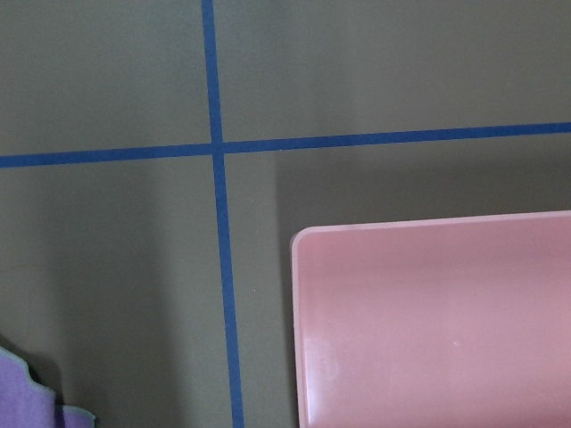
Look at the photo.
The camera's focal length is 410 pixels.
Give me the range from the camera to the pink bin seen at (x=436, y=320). Around 0.383 metres
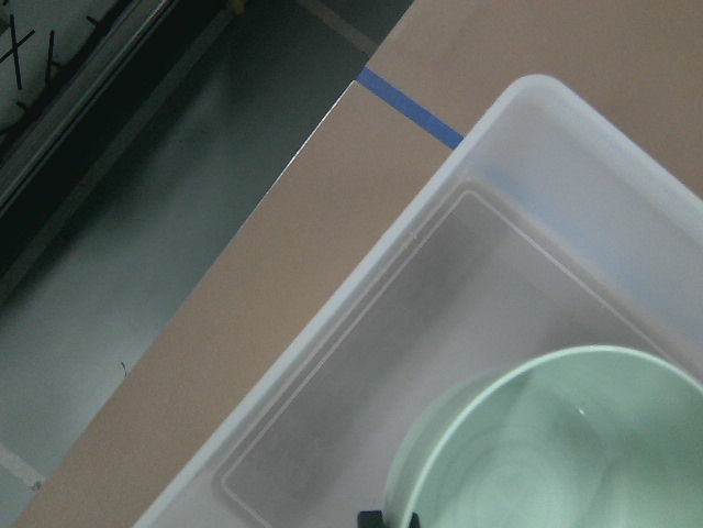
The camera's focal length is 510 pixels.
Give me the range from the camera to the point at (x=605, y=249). Around 0.273 metres
